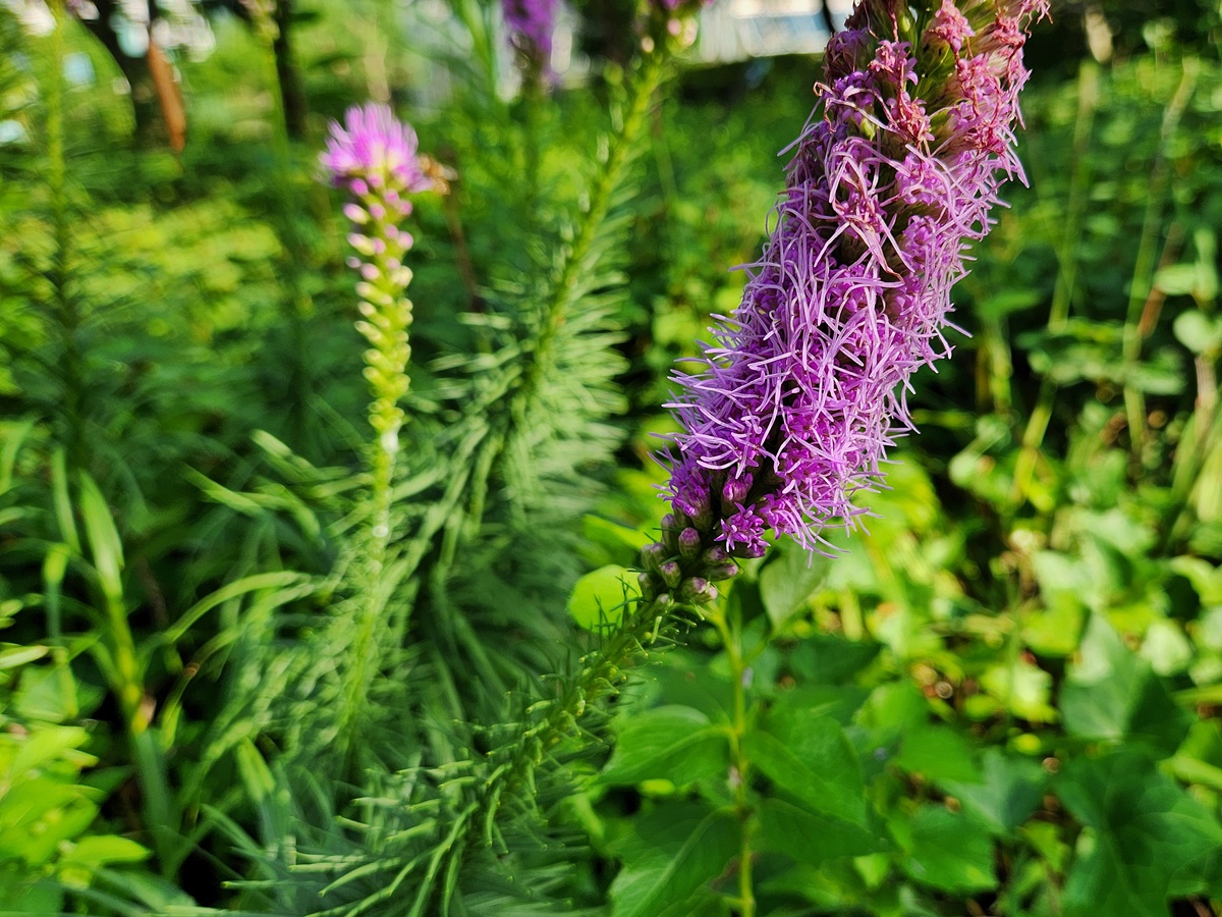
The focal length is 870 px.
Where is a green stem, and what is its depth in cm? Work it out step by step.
Location: (1062, 280)
Endpoints: (1018, 507), (1095, 63)
Apparent size = √((1095 − 1018)² + (507 − 63)²) = 451 px
Physical size ≈ 28.0 cm
Depth = focal length × physical size / apparent size = 870 × 28.0 / 451 = 54.0 cm
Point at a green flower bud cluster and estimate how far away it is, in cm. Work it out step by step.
Location: (683, 564)
Endpoints: (646, 600), (713, 534)
Apparent size = √((713 − 646)² + (600 − 534)²) = 94 px
Physical size ≈ 2.0 cm
Depth = focal length × physical size / apparent size = 870 × 2.0 / 94 = 18.5 cm
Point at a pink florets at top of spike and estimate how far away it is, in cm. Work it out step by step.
Location: (374, 153)
Endpoints: (330, 128), (432, 185)
Apparent size = √((432 − 330)² + (185 − 128)²) = 117 px
Physical size ≈ 3.7 cm
Depth = focal length × physical size / apparent size = 870 × 3.7 / 117 = 27.5 cm
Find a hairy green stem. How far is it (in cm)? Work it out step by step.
Location: (589, 232)
Endpoints: (515, 416), (660, 51)
Apparent size = √((660 − 515)² + (416 − 51)²) = 393 px
Physical size ≈ 14.8 cm
Depth = focal length × physical size / apparent size = 870 × 14.8 / 393 = 32.8 cm
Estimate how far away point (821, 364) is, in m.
0.168
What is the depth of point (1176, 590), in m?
0.426
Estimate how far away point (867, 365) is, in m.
0.171
